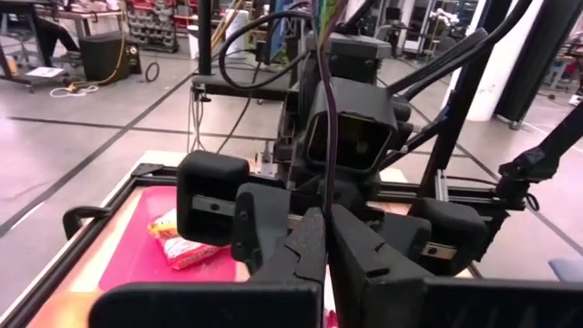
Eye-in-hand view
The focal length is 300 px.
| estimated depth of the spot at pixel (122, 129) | 2.93 m |
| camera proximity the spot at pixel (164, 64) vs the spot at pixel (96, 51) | the spot at pixel (96, 51) |
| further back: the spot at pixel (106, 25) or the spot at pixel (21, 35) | the spot at pixel (106, 25) |
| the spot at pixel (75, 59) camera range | 4.04 m |
